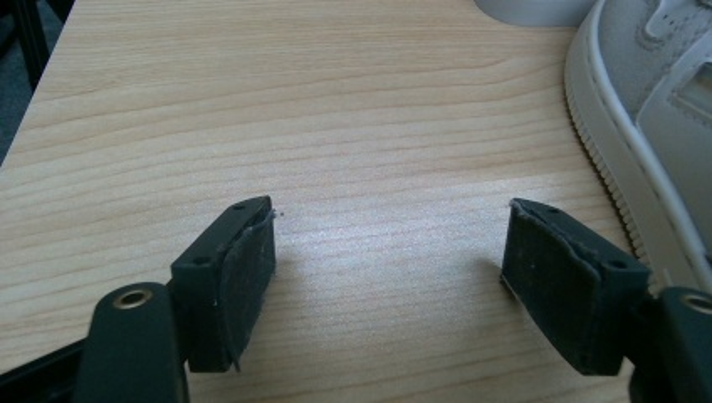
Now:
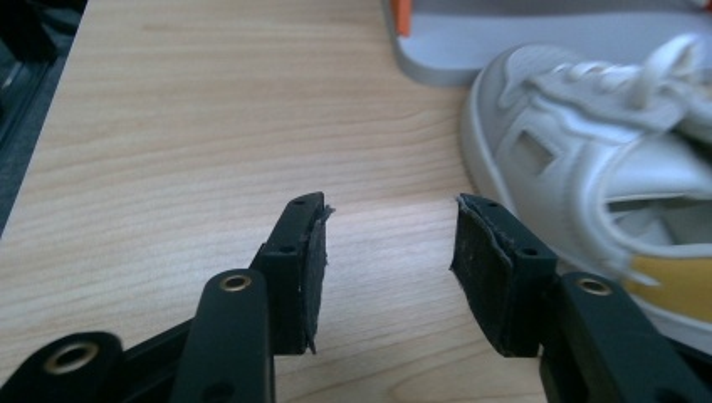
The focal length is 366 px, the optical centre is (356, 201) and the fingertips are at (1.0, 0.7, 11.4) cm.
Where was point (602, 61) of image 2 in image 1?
out of view
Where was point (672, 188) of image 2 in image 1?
out of view
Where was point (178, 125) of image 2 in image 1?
[200, 73]
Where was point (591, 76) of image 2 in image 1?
out of view
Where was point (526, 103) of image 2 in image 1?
[704, 24]
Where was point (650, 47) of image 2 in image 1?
out of view
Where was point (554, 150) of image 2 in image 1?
out of view
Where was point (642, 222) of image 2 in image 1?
out of view
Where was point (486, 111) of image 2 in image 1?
[616, 49]
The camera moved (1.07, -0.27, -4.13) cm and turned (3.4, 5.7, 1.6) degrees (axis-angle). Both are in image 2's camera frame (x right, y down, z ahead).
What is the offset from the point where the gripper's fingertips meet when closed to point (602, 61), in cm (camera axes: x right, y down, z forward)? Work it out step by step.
In image 1: out of view, so can't triangulate
Depth ≈ 22.8 cm
Right of the camera ≈ 15.5 cm
Down from the camera ≈ -8.9 cm
Offset = (right, down, depth) − fingertips = (15.5, -8.9, 22.8) − (1.0, 0.7, 11.4) = (14.5, -9.6, 11.4) cm
If I closed now, would that point be between the fingertips? no
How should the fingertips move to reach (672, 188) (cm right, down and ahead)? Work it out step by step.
In image 1: out of view, so can't triangulate
Depth ≈ 11.9 cm
Right of the camera = (x − centre x) × depth ÷ focal length = (672 − 356) × 11.9 ÷ 366 = 10.3 cm
Down from the camera = (y − centre y) × depth ÷ focal length = (188 − 201) × 11.9 ÷ 366 = -0.4 cm
Offset = (right, down, depth) − fingertips = (10.3, -0.4, 11.9) − (1.0, 0.7, 11.4) = (9.3, -1.1, 0.5) cm
If I closed now, would that point be between the fingertips? no
